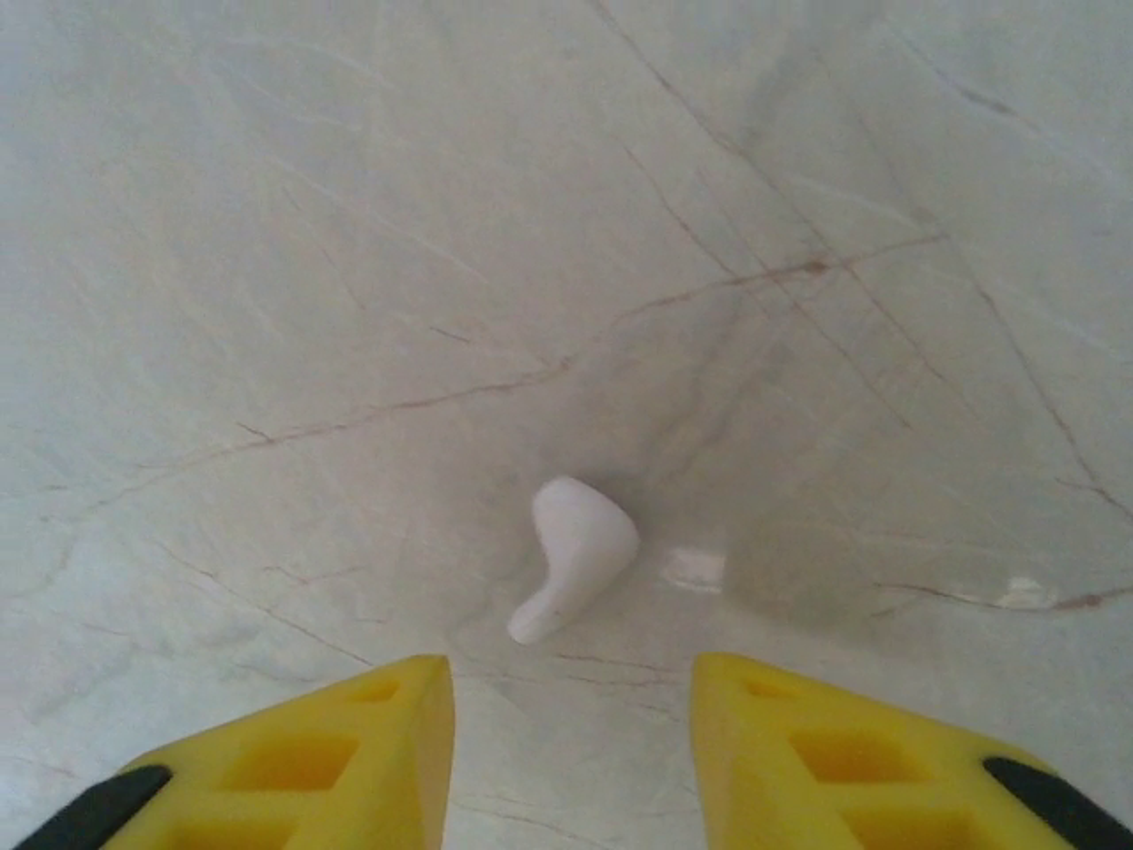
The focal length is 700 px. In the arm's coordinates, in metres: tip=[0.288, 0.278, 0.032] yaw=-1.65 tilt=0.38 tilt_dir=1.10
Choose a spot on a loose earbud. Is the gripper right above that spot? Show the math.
Loose earbud: at (570, 555)
Going straight down, the gripper lands at: (614, 606)
Error right in the picture: about -0.006 m
Error up in the picture: about 0.011 m
Picture right, in the arm's axes = (cos(yaw), sin(yaw)) = (cos(-1.65), sin(-1.65)) = (-0.079, -0.997)
Picture up, in the arm's axes = (-sin(yaw), cos(yaw)) = (0.997, -0.079)
Move = error right * picture right + error up * picture up = -0.006 * (-0.079, -0.997) + 0.011 * (0.997, -0.079) = (0.011, 0.005) m
New position = tip + move = (0.288, 0.278) + (0.011, 0.005) = (0.299, 0.283) m
Length of the move = sqrt(0.011^2 + 0.005^2) = 0.012 m
Lined up (within 0.02 m)? 0.012 < 0.02, so yes
